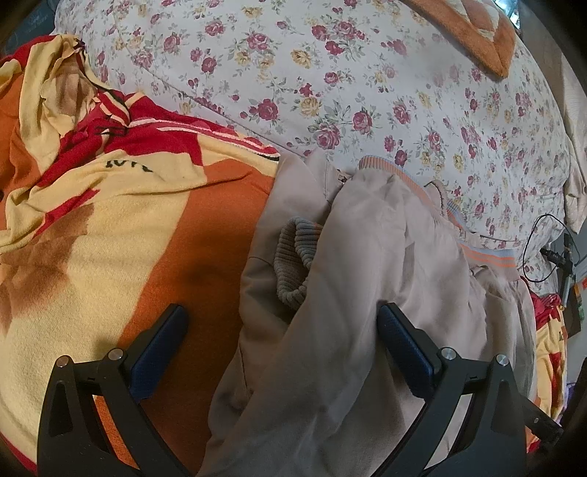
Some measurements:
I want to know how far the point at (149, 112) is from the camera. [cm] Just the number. 21.3
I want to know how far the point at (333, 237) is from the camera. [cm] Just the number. 10.0
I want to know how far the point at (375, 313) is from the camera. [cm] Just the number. 9.7
